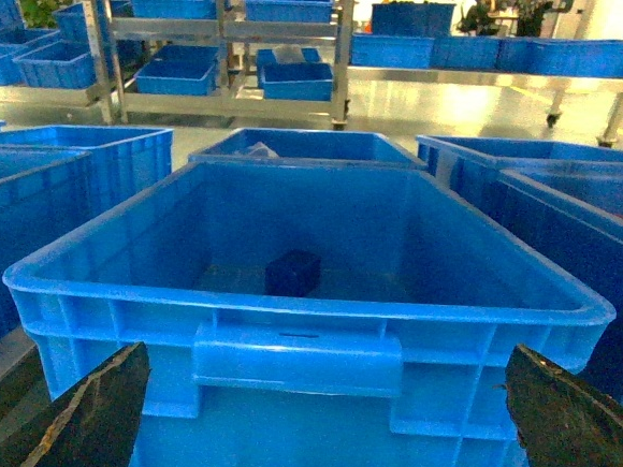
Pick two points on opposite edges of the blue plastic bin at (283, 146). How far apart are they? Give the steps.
Actual span ≈ 33.7 cm
Edge pixels: (213, 144), (407, 151)
Span in pixels = √((407 - 213)² + (151 - 144)²) = 194 px
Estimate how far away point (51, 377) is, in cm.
25.0
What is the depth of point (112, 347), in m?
0.234
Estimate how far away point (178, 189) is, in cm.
49.4
